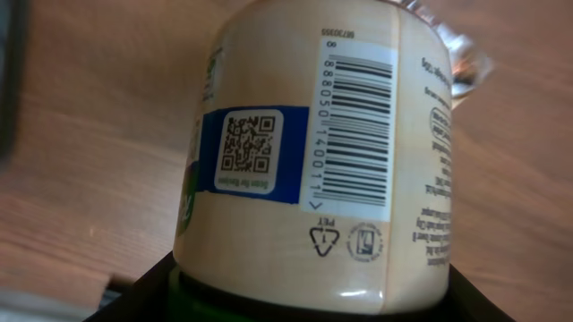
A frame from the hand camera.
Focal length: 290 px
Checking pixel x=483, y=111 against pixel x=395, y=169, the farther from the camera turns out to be pixel x=483, y=111.
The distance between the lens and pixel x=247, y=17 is 7 cm.
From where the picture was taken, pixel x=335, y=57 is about 6 cm away.
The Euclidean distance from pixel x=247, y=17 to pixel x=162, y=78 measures 28 cm.
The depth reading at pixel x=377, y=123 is 6 cm.
